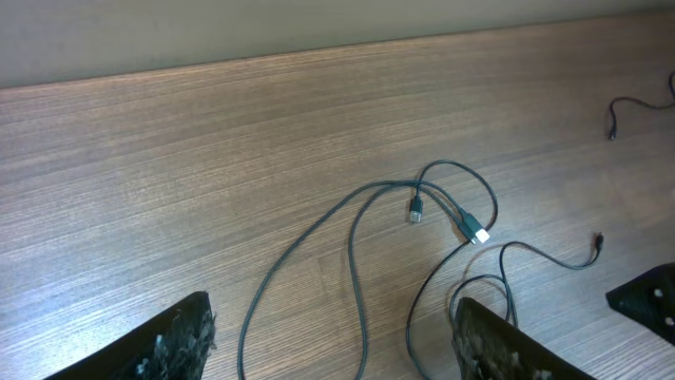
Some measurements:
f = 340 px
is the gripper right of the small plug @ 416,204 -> no
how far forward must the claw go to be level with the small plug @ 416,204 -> 0.312 metres
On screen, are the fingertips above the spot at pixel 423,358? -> yes
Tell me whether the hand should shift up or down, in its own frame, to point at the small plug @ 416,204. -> down
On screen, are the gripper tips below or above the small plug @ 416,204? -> below
